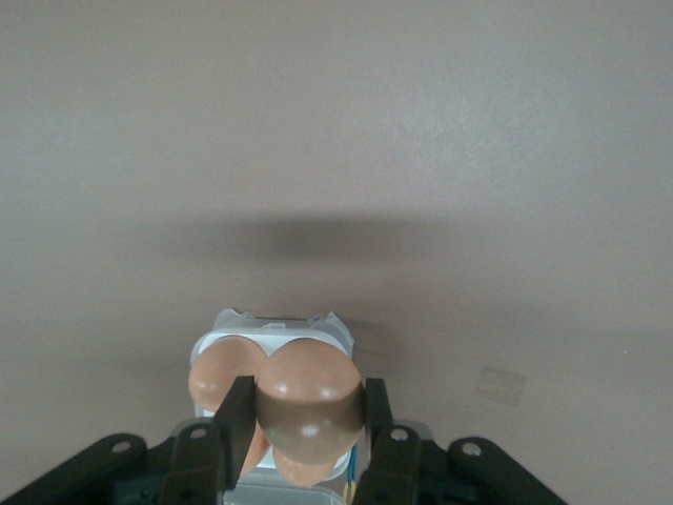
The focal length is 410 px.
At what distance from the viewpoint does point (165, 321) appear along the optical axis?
29.5 cm

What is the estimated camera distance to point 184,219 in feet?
0.918

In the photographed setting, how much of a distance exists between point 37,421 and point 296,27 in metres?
0.358

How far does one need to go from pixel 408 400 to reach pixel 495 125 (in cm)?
18.8

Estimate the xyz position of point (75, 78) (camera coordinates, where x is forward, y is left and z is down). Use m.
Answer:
(0.274, 0.180, -0.120)

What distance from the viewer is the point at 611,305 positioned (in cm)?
25.2

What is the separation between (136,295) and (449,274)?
8.73 inches

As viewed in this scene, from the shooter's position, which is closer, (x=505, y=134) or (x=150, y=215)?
(x=505, y=134)

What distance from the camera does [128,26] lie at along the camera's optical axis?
0.264 m

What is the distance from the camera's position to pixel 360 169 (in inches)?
10.19

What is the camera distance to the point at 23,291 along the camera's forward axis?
12.09 inches

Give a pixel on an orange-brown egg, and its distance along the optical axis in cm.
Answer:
(307,392), 13.9 cm

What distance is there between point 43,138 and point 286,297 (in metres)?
0.205

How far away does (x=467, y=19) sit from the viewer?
0.237 metres

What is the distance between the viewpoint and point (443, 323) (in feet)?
0.879

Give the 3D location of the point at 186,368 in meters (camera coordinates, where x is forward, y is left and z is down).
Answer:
(0.299, 0.113, 0.085)

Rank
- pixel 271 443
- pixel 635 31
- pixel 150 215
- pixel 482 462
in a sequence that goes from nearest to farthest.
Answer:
1. pixel 482 462
2. pixel 271 443
3. pixel 635 31
4. pixel 150 215

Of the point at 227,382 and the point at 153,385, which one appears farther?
the point at 153,385
